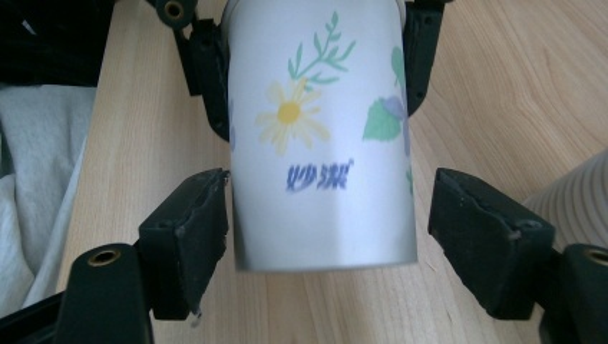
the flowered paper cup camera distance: 8.5 cm
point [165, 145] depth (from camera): 21.4 cm
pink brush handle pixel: Not in view
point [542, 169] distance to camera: 19.4 cm
